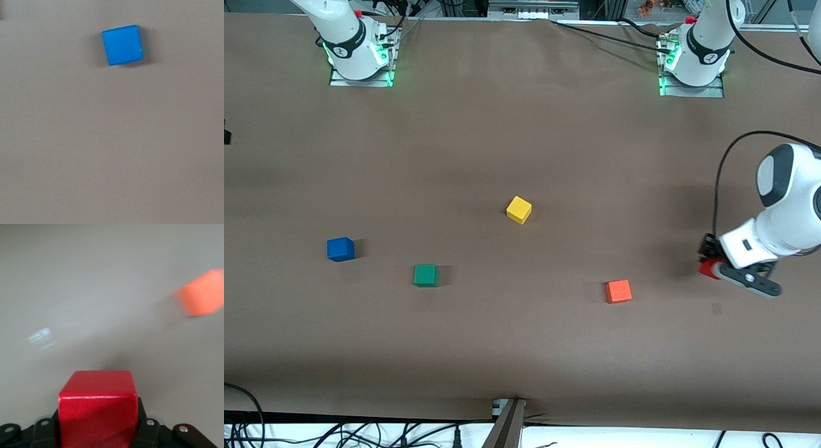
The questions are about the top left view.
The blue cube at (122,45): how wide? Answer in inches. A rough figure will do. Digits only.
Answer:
2
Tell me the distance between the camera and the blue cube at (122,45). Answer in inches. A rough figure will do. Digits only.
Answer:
20
